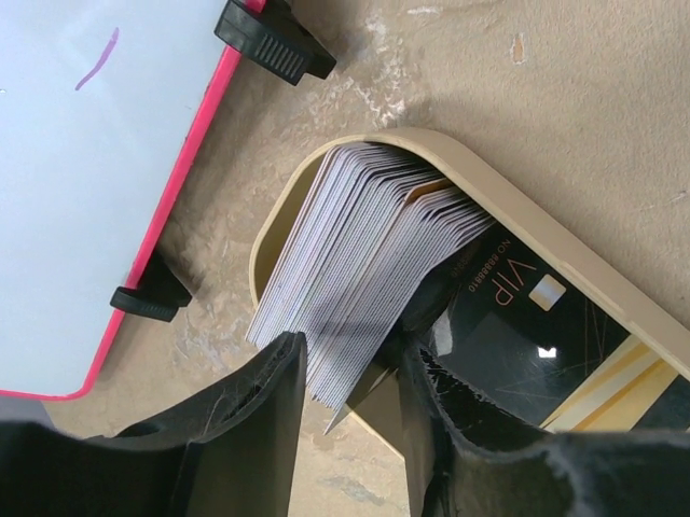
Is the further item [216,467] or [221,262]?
[221,262]

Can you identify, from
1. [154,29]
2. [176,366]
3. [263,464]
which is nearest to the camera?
[263,464]

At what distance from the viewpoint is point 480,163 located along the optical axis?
15.5 centimetres

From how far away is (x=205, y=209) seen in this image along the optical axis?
0.791ft

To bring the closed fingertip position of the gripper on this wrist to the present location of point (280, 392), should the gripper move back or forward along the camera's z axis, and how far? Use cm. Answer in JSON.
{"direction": "back", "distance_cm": 4.5}

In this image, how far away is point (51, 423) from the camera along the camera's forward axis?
1.338 ft

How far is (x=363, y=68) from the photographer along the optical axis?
0.179 meters

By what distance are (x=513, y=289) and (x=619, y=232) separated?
1.64 inches

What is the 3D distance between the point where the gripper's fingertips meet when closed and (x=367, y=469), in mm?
137

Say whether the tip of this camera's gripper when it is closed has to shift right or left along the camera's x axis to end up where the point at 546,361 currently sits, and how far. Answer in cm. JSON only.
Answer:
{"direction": "right", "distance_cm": 7.0}

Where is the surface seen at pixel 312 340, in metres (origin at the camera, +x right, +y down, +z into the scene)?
(-0.011, 0.027, 0.155)

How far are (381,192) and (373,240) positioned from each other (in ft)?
0.047

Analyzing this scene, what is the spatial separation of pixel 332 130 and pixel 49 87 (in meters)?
0.102

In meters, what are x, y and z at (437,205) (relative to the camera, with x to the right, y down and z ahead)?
(0.025, -0.014, 0.124)

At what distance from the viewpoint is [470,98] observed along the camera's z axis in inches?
6.45

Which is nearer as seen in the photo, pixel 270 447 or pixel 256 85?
pixel 270 447

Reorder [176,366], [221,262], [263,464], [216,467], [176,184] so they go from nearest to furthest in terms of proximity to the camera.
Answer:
1. [216,467]
2. [263,464]
3. [176,184]
4. [221,262]
5. [176,366]

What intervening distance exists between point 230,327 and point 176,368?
6.4 cm

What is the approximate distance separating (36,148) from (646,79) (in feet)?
0.717

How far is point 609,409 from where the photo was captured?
0.506ft

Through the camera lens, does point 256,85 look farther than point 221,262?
No

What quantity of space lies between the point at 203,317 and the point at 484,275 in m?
0.171

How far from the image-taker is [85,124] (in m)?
0.180

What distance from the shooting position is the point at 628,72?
0.139 m

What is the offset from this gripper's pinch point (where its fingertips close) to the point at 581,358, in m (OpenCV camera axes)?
(0.080, 0.008, 0.006)

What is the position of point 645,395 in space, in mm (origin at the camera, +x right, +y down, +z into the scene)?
(101, 46, 147)

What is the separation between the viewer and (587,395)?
0.515 ft
